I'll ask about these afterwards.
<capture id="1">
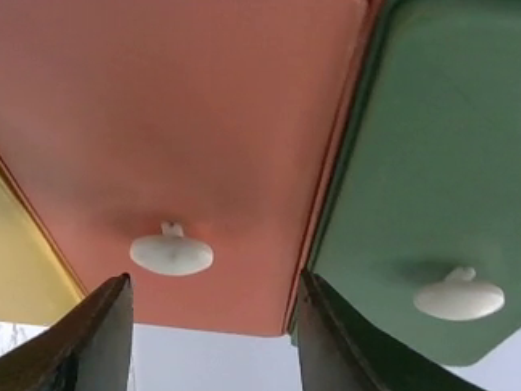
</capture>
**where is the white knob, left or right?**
right

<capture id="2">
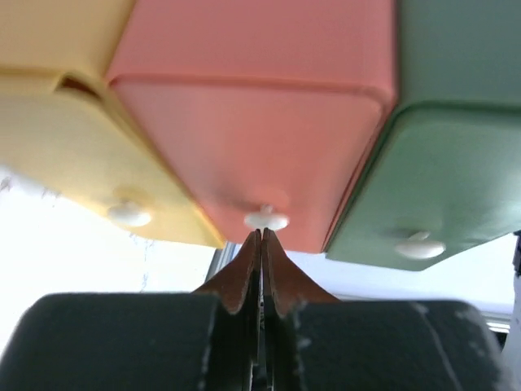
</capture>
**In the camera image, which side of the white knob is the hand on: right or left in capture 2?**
right

